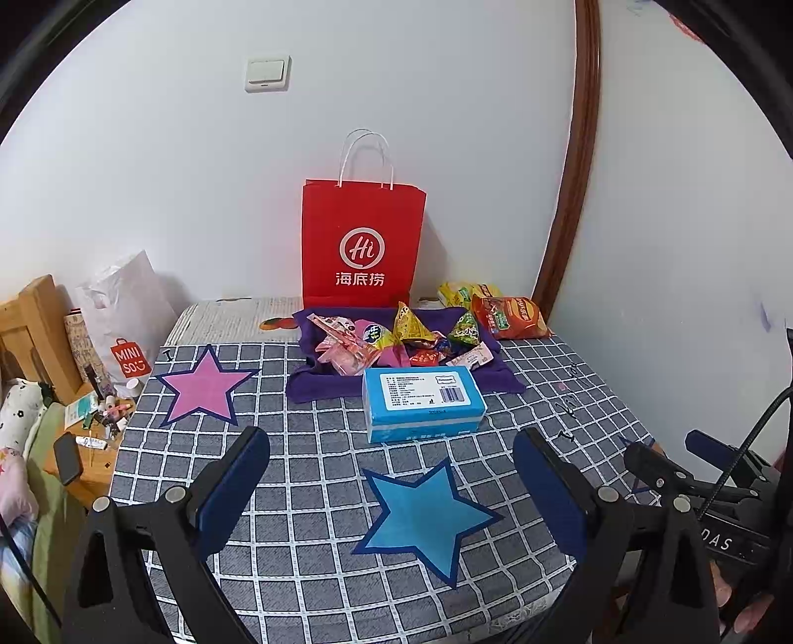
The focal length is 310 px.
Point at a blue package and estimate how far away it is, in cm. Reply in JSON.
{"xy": [411, 403], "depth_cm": 37.8}
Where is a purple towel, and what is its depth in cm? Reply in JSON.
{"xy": [315, 381], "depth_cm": 42.5}
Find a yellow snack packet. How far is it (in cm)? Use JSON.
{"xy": [409, 329], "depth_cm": 53.0}
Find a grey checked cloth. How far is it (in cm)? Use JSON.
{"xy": [287, 571], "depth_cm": 22.6}
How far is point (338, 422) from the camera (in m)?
0.407
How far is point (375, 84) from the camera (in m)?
0.458
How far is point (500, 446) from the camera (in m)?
0.404
